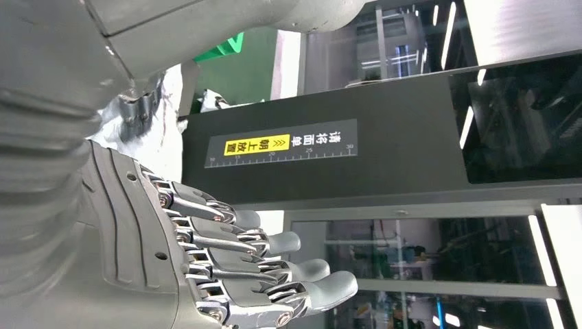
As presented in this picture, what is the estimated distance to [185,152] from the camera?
41.8cm
